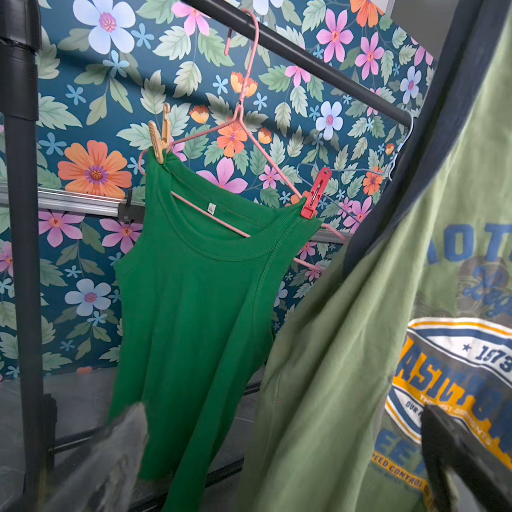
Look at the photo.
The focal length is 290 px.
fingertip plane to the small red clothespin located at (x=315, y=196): 256 mm
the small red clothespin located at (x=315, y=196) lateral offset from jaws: right 31 mm
